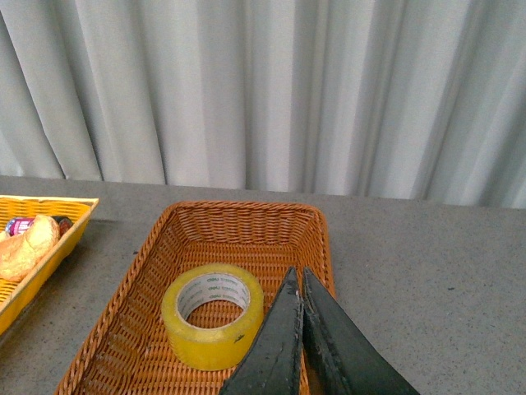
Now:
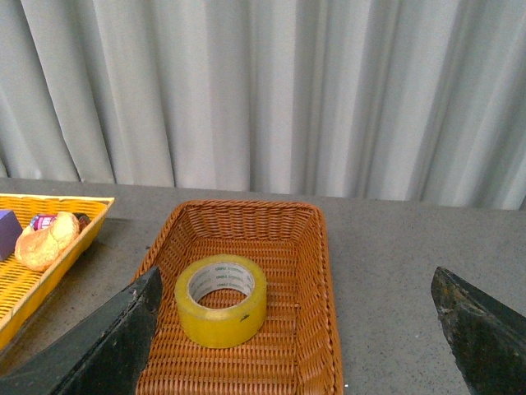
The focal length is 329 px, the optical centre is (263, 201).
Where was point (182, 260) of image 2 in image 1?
[171, 268]
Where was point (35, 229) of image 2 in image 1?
[11, 234]
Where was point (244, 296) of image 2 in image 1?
[239, 310]
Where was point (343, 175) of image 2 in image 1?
[345, 173]
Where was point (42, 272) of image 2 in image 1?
[17, 283]
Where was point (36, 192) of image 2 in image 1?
[16, 192]
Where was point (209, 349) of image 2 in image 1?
[200, 371]
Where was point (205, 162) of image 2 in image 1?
[197, 159]
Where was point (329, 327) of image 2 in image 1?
hidden
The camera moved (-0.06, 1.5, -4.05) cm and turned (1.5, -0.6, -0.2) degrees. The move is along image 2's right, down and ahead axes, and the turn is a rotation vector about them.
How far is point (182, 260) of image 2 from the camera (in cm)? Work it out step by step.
Match in image 1: (171, 268)
Lens distortion: small
Corrected for the turn = (171, 268) rotated by (-1.5, 0.6, 0.2) degrees = (174, 276)
Parallax in y = 276 − 260 = 16 px
Pixels from centre = 276 − 201 = 75 px
Depth = (focal length × move down − pixels from centre × move ahead) ÷ parallax = (329 × 1.5 − 75 × (-4.05)) ÷ 16 = (493.5 − (-303.75)) ÷ 16 = 797.25 ÷ 16 = 49.8 cm
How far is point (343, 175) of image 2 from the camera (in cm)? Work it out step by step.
Match in image 1: (345, 173)
Lens distortion: small
Corrected for the turn = (345, 173) rotated by (-1.5, 0.6, 0.2) degrees = (349, 182)
Parallax in y = 182 − 175 = 7 px, too small to triangulate
Estimated depth ≈ 69.2 cm
